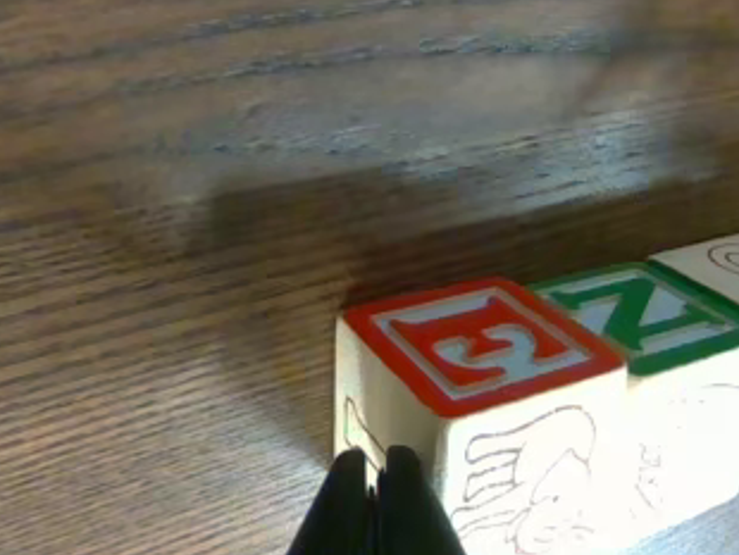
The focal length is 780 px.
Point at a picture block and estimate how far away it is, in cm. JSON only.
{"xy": [480, 382], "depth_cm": 9.7}
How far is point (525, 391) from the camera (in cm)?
9.5
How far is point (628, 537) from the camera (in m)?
0.114
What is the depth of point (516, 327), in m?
0.108
